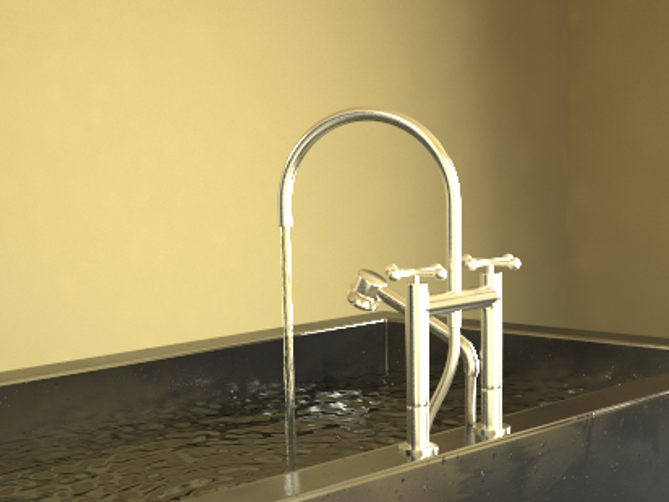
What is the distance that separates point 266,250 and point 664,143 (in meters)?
2.42

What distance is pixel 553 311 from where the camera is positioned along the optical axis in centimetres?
794

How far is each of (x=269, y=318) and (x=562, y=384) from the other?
3.48m

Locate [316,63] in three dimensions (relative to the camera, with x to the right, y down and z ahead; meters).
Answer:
(-0.08, -0.83, 6.50)

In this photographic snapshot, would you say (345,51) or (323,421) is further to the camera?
(345,51)

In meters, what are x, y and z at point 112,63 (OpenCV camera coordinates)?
(-0.86, -0.72, 5.67)

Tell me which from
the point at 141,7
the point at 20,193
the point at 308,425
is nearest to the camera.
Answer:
the point at 308,425

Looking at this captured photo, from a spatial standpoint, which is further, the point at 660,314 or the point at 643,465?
the point at 660,314

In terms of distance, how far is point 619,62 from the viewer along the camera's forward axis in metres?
7.69

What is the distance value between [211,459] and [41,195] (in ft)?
10.6

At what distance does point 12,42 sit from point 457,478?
383 cm

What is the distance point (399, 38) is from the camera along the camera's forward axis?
690 centimetres

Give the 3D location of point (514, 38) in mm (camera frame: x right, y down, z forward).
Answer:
(933, -1098, 7555)

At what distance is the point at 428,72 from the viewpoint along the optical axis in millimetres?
7062

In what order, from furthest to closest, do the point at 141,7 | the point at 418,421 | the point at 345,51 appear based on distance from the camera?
the point at 345,51, the point at 141,7, the point at 418,421

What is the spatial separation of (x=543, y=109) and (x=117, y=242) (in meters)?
2.94

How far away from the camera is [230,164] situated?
6142 mm

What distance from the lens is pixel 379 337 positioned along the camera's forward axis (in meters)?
3.26

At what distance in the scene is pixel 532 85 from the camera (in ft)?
25.2

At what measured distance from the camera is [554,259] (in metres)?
7.92

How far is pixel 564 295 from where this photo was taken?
801 cm

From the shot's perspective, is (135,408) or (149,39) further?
(149,39)

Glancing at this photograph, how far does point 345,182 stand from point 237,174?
2.23 feet
